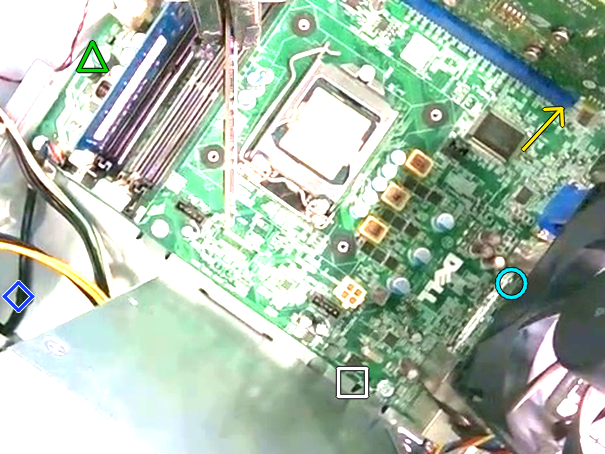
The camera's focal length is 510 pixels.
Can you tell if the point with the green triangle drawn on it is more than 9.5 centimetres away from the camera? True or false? True.
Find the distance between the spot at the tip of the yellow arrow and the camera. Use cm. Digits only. 24.2
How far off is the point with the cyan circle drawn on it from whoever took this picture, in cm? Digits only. 24.6
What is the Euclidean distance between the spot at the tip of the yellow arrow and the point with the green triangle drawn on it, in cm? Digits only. 22.0
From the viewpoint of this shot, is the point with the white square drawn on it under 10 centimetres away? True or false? False.
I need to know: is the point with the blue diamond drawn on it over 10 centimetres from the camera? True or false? True.
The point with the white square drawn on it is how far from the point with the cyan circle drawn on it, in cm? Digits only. 8.9
